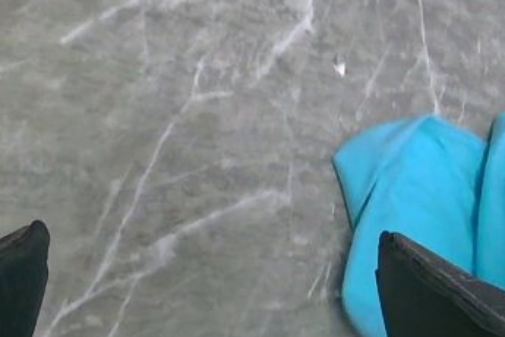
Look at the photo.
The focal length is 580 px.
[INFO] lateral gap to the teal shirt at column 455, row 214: 6.7in to the right
